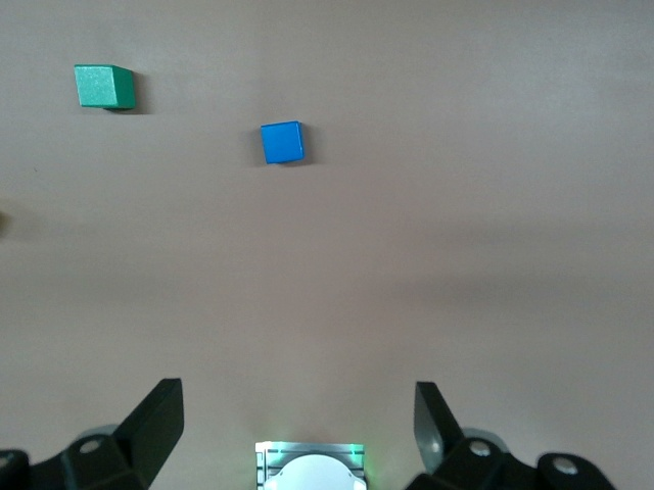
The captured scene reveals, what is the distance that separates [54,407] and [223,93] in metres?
0.615

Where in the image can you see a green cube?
(103, 86)

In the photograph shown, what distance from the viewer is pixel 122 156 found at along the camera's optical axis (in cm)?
56.6

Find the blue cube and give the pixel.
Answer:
[283,142]

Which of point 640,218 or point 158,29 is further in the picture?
point 640,218

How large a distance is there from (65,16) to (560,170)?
28.07 inches

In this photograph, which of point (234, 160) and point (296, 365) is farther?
point (296, 365)

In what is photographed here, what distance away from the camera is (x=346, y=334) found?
0.648m

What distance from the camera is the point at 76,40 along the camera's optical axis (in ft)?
1.716

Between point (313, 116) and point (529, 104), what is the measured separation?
0.303 metres

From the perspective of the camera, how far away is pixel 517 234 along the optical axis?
0.601 m

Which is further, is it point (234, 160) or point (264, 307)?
point (264, 307)

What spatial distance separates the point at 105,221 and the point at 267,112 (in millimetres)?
295

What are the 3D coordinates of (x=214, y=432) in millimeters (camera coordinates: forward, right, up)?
(703, -207, -333)

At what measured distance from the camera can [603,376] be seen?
67.3 cm

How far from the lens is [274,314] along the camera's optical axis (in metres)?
0.638

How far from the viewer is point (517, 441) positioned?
2.334 feet

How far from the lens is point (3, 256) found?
1.995 feet

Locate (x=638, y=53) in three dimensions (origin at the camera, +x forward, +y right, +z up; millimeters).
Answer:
(530, 416, 261)
